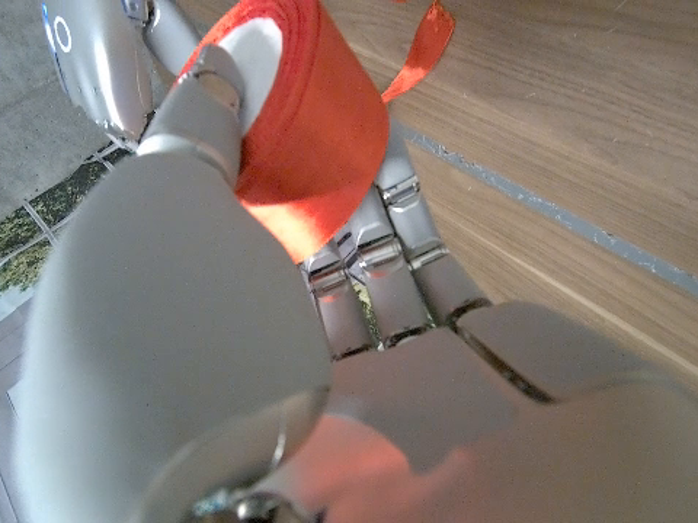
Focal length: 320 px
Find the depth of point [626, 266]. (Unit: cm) 40.4 cm
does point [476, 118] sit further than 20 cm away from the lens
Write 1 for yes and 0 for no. 1
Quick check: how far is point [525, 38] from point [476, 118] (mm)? 85 mm
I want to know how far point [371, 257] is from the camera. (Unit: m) 0.124 m
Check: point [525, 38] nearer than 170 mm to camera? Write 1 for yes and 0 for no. 0
